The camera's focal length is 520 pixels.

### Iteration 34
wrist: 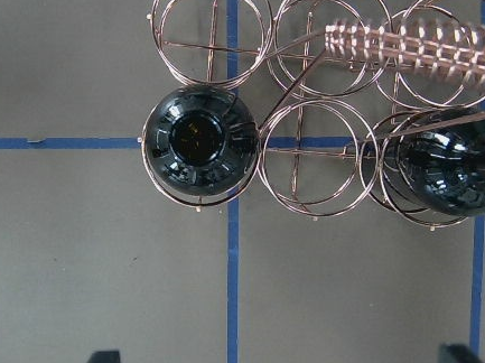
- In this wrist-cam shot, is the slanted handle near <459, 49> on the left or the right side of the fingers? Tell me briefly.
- right
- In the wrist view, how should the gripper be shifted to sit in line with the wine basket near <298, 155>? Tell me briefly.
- Shift 4.4 centimeters to the right and 3.9 centimeters up.

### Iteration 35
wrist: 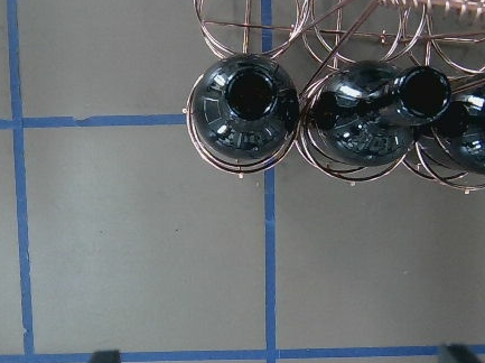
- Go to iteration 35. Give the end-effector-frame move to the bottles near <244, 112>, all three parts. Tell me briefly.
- About 0.9 centimeters to the left, 7.6 centimeters up and 9.6 centimeters forward.
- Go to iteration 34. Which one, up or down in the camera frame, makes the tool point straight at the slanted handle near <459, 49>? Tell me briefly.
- It has to go up to point at the slanted handle near <459, 49>.
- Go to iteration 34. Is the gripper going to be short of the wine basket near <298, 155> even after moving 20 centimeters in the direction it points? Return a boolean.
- true
